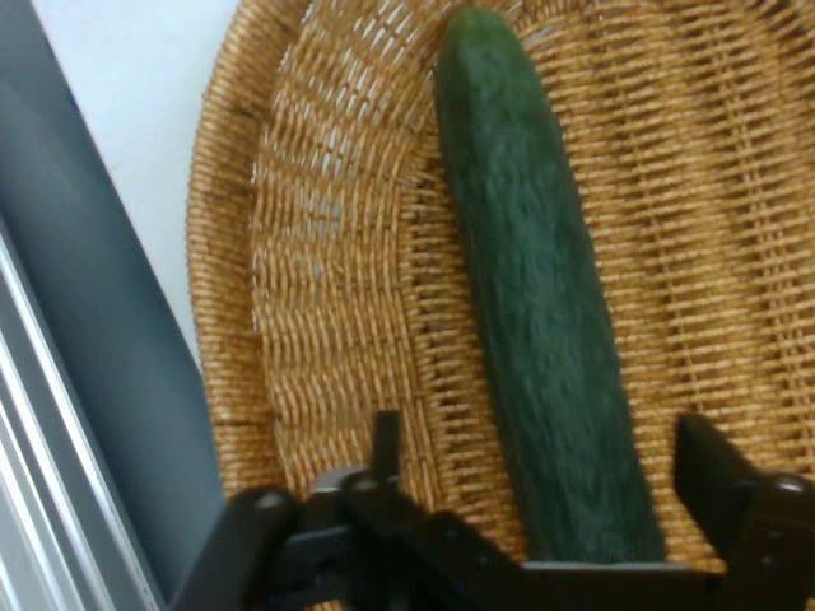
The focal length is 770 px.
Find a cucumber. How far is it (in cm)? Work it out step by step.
Location: (535, 318)
Edge pixels: (476, 306), (596, 277)
Apparent span = sqrt((596 - 476)^2 + (306 - 277)^2) = 123 px
Real span ≈ 3.7 cm
Distance = focal length * real span / apparent span = 770 * 3.7 / 123 = 23.2 cm
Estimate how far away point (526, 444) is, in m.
0.22
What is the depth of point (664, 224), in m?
0.25
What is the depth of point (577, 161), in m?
0.26
